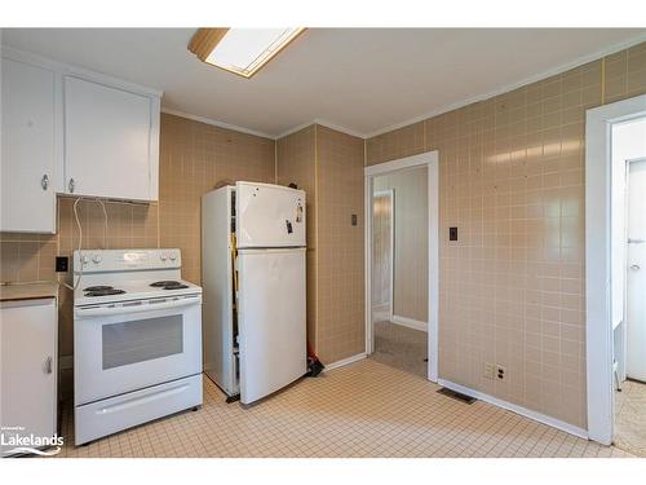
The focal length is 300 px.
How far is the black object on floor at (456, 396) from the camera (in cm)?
230.7
